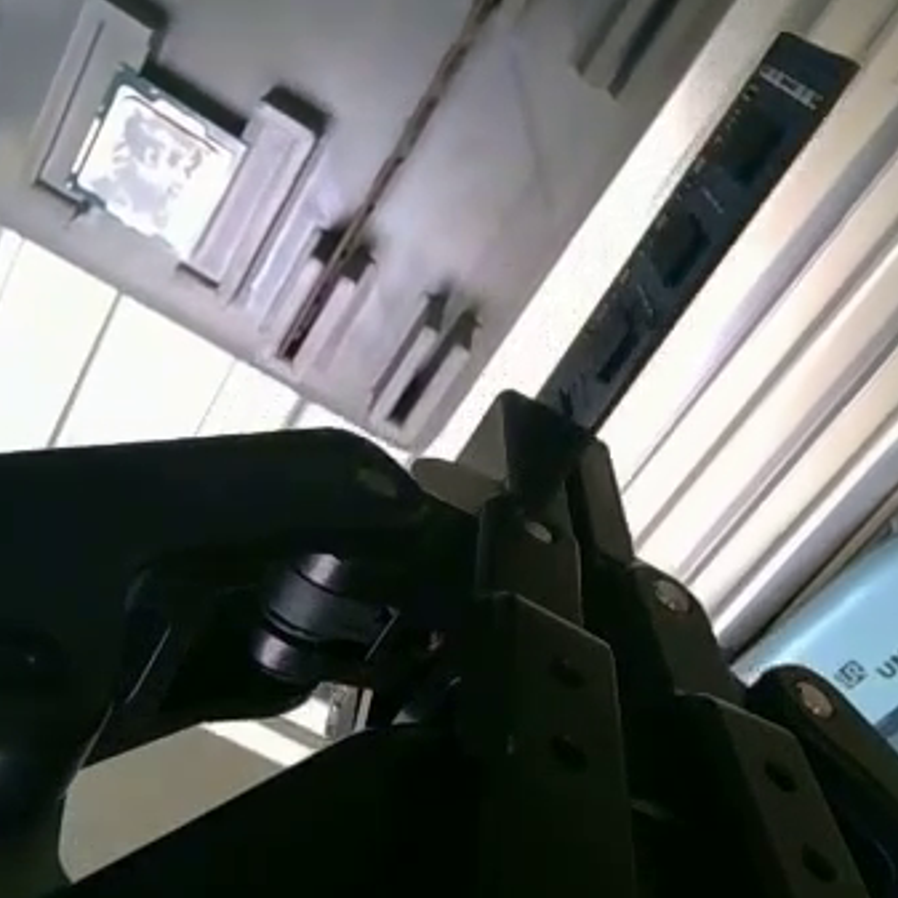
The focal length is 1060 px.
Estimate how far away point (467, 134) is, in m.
0.28
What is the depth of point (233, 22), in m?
0.27
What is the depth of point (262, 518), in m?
0.10
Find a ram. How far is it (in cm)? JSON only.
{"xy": [704, 222], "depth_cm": 14.6}
